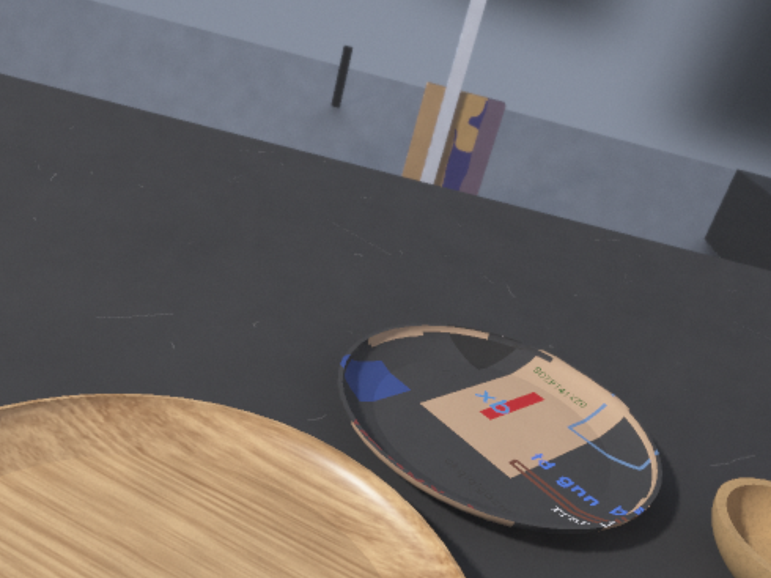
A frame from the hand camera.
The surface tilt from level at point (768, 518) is 55 deg.
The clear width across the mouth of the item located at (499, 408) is 5.4 inches.
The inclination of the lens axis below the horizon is 25 deg.
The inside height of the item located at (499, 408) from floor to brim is 0.4 inches.
